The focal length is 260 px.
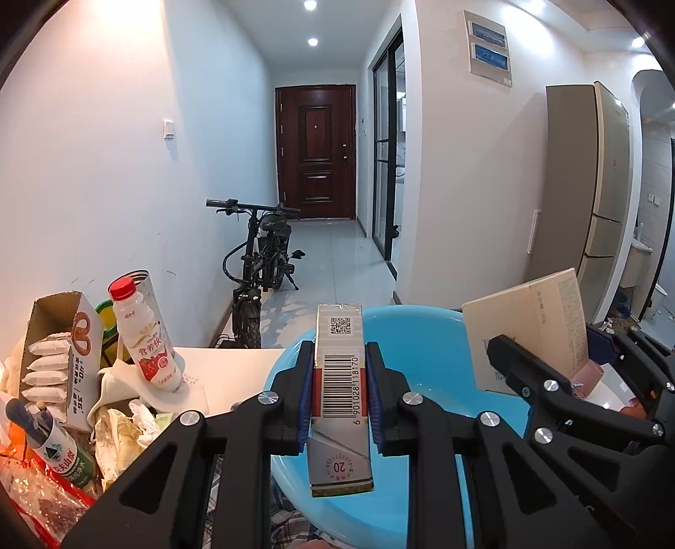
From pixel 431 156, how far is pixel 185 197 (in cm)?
132.4

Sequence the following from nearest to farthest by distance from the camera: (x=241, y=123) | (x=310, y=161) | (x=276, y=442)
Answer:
(x=276, y=442)
(x=241, y=123)
(x=310, y=161)

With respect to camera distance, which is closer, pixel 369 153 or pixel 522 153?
pixel 522 153

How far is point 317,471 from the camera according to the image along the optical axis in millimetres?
78

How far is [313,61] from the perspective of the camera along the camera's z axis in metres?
2.520

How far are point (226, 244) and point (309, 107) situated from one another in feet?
8.748

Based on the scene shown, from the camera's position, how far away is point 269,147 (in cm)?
298.4

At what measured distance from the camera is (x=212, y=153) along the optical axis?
1.389 meters

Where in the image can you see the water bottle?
(63, 452)

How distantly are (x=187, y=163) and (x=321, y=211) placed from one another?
2.871m

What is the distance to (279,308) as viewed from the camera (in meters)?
1.854

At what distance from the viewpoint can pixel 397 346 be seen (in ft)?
1.100

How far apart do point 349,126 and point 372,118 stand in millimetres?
860

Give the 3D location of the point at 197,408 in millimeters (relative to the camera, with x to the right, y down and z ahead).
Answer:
(-205, 186, 309)

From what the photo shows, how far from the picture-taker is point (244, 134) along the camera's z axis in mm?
1961

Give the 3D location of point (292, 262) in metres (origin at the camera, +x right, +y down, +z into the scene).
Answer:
(-0.438, -0.201, 2.594)

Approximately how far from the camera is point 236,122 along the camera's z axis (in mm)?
1736

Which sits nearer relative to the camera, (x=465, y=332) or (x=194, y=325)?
(x=465, y=332)
